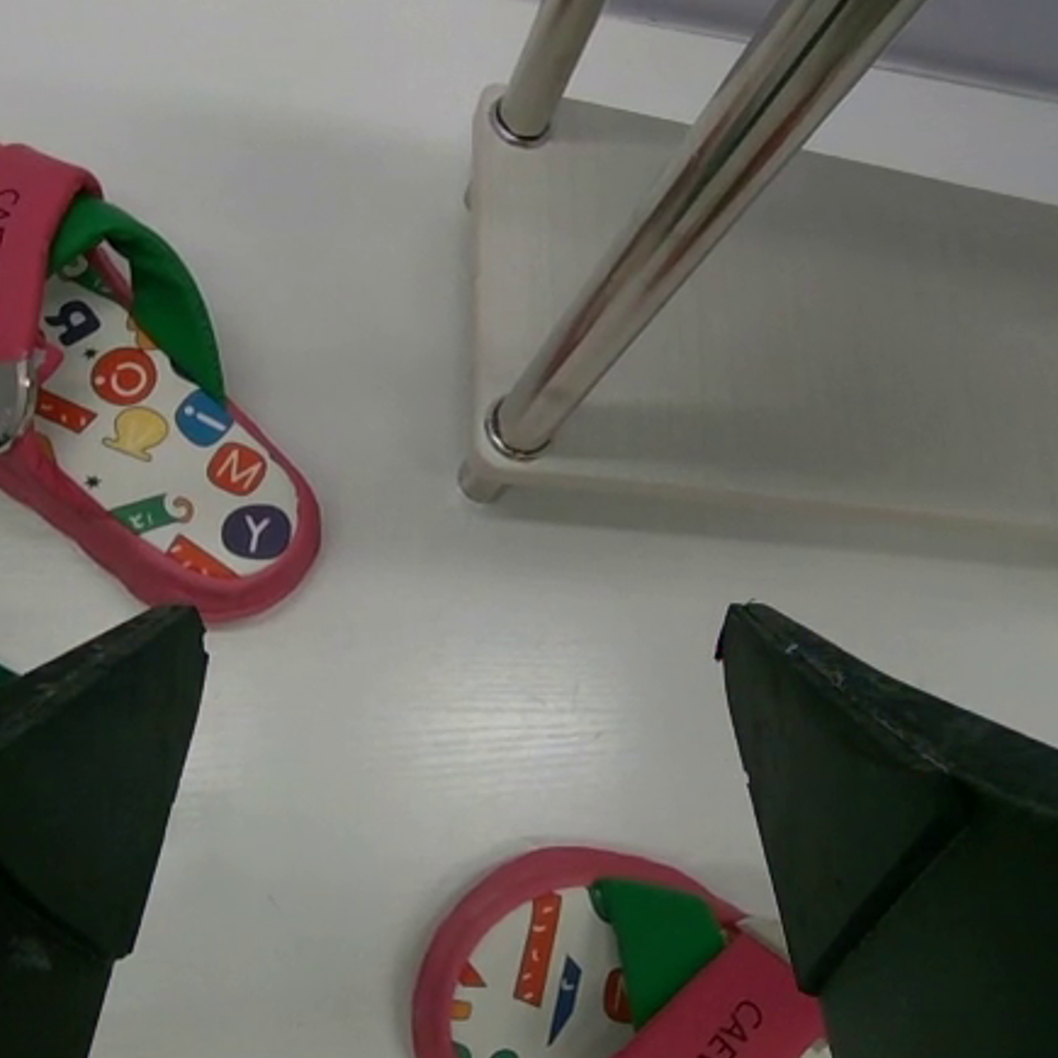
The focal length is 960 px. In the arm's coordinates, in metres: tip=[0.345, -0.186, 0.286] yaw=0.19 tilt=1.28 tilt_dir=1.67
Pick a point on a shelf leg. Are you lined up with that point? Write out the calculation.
Shelf leg: pixel (687, 215)
Where the gripper would land if lowered straight down: (294, 792)
Gap right in the picture: about 0.070 m
Gap up in the picture: about 0.125 m
Picture right, in the arm's axes = (cos(yaw), sin(yaw)) = (cos(0.19), sin(0.19)) = (0.982, 0.189)
Picture up, in the arm's axes = (-sin(yaw), cos(yaw)) = (-0.189, 0.982)
Move = gap right * picture right + gap up * picture up = 0.070 * (0.982, 0.189) + 0.125 * (-0.189, 0.982) = (0.045, 0.136) m
Target = tip + move = (0.345, -0.186) + (0.045, 0.136) = (0.390, -0.050) m
Length of the move = sqrt(0.045^2 + 0.136^2) = 0.143 m
Lined up (within 0.02 m)? 0.143 >= 0.02, so no
